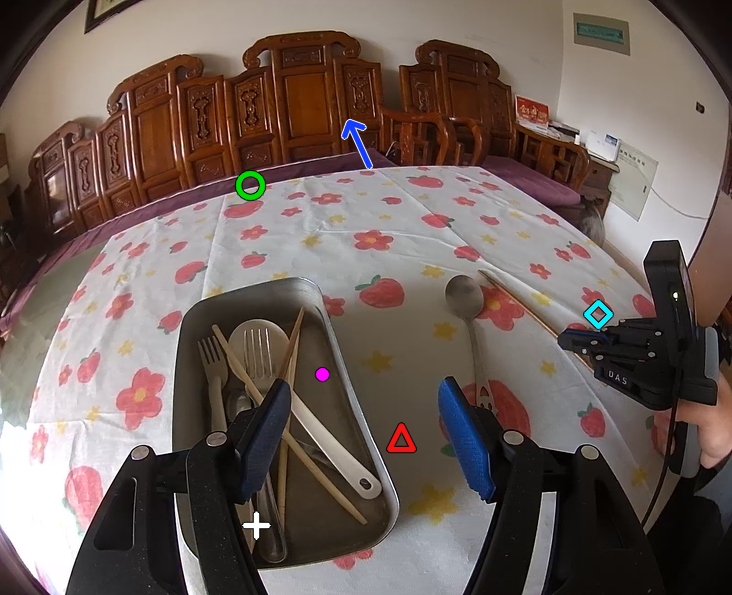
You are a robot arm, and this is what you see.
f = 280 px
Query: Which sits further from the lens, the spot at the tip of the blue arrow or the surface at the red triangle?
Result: the spot at the tip of the blue arrow
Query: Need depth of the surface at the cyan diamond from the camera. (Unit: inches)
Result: 10.9 inches
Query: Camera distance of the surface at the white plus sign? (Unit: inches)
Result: 5.3 inches
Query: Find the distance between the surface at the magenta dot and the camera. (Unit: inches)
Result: 9.1 inches
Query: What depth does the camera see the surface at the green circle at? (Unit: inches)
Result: 34.7 inches
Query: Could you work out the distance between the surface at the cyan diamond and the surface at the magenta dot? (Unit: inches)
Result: 13.8 inches
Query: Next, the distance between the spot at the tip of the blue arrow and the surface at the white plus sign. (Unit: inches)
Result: 52.7 inches
